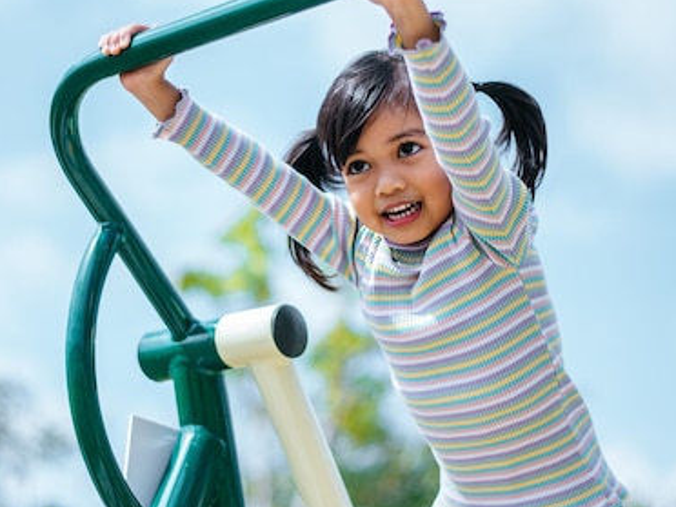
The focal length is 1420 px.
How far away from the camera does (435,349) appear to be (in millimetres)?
1597

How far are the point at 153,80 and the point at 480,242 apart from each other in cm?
42

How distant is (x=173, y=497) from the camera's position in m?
1.63

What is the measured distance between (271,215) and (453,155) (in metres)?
0.36

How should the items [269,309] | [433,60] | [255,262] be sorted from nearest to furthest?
[433,60] → [269,309] → [255,262]

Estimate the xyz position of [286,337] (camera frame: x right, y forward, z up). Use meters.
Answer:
(-0.06, 1.66, -0.10)

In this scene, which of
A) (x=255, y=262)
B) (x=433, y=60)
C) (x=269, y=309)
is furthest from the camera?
(x=255, y=262)

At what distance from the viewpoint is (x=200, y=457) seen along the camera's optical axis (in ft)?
5.48

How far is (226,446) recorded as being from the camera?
1.71 meters

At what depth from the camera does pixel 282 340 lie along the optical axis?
1.65 m

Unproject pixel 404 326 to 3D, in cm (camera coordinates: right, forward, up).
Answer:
(7, 162, -8)

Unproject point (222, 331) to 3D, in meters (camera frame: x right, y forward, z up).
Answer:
(-0.14, 1.68, -0.09)

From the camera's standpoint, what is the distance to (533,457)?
1.58 meters

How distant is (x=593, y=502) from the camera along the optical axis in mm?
1574

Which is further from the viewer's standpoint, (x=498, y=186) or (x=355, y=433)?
(x=355, y=433)

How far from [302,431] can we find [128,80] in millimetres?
459

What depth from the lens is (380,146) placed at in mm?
1623

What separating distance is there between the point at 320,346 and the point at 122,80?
488cm

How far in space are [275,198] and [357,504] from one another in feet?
17.7

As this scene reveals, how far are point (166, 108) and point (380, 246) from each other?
1.00 ft

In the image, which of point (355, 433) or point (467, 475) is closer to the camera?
point (467, 475)

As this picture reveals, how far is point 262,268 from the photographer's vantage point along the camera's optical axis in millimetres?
6314

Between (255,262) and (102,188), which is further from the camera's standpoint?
(255,262)
